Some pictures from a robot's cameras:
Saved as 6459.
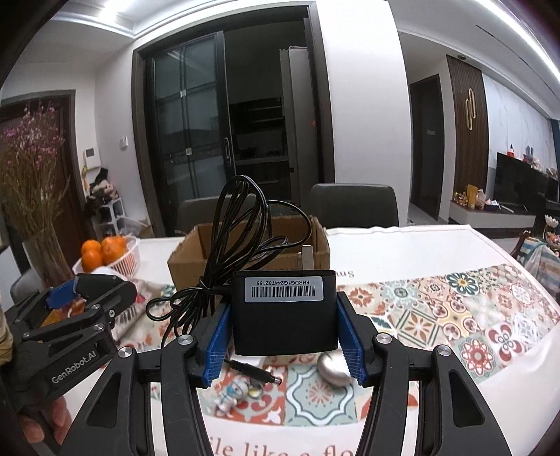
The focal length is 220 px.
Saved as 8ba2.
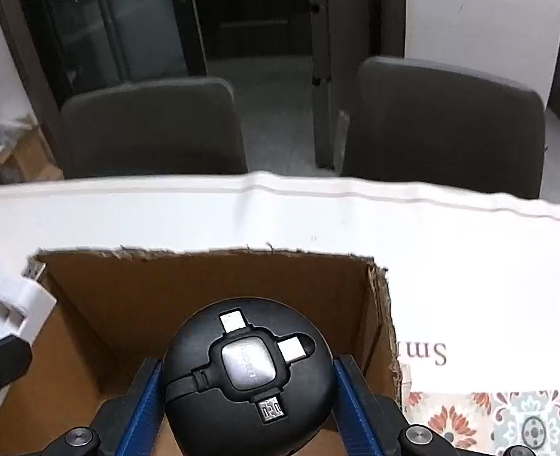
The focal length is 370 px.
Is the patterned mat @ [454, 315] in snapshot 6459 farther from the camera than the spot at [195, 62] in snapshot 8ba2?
No

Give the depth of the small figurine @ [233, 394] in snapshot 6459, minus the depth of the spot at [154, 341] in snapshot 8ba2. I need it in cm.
-6.0 cm

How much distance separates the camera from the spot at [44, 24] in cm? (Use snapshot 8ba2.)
116.3 cm

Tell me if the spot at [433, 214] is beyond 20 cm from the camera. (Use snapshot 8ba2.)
Yes

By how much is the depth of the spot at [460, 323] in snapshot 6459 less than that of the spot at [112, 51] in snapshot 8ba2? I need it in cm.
101.0 cm

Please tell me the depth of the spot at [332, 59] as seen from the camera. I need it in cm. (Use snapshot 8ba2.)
136.8 cm

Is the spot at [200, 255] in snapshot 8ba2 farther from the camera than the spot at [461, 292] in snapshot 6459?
No

